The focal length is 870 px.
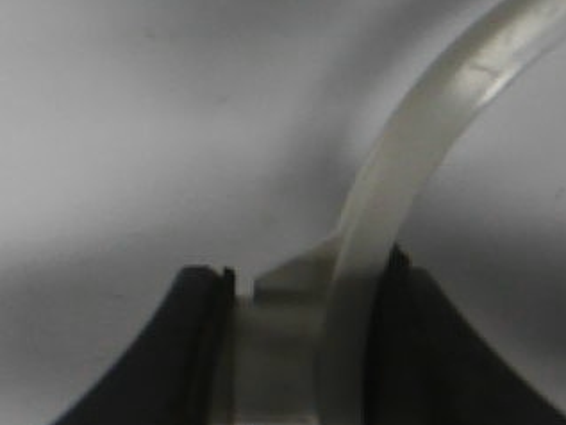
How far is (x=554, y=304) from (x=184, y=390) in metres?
0.102

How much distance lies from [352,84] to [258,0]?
23 mm

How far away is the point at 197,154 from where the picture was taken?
0.518ft

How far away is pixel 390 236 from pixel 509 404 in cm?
3.5

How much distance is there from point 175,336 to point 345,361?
0.091ft

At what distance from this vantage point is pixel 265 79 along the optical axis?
0.156 meters

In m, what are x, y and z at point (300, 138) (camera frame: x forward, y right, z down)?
(0.159, 0.003, -0.014)

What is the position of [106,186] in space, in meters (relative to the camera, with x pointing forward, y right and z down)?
(0.158, -0.032, -0.005)

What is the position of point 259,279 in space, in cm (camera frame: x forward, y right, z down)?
(12.5, -0.3, 0.9)

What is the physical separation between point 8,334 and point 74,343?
0.012 metres

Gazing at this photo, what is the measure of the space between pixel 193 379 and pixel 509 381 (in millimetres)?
32

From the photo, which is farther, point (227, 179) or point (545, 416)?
point (227, 179)

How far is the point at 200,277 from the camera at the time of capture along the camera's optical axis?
0.393ft

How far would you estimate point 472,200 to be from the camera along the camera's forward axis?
165 mm

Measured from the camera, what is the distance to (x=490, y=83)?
0.369 feet

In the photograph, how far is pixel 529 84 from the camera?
16.1 cm

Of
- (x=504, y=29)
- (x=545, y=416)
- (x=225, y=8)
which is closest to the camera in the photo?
(x=545, y=416)

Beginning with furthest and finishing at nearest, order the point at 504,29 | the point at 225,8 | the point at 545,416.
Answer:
the point at 225,8 > the point at 504,29 > the point at 545,416

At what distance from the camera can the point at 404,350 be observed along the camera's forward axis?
0.333 feet

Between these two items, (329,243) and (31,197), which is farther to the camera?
(31,197)

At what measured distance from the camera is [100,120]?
15.5 cm

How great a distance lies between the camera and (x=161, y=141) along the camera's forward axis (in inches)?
6.17

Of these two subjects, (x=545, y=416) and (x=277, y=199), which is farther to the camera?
(x=277, y=199)
